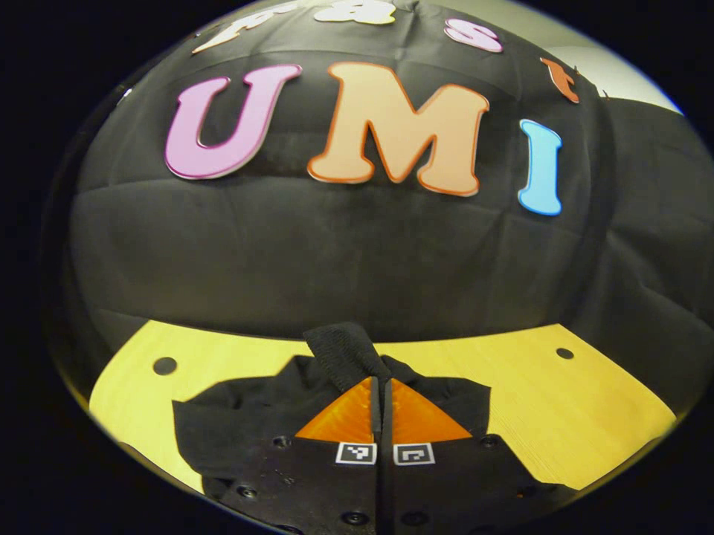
[INFO] front-most of the spot at pixel (217, 235), the spot at pixel (394, 342): spot at pixel (217, 235)
[INFO] the spot at pixel (376, 212) depth (from camera) (centimetres): 39.1
[INFO] the spot at pixel (248, 270) vs the spot at pixel (428, 406) depth delta (centimetres): 29.2
[INFO] the spot at pixel (456, 400) distance from lens (centimetres): 25.1
[INFO] the spot at pixel (282, 302) observed depth (centimetres): 41.3
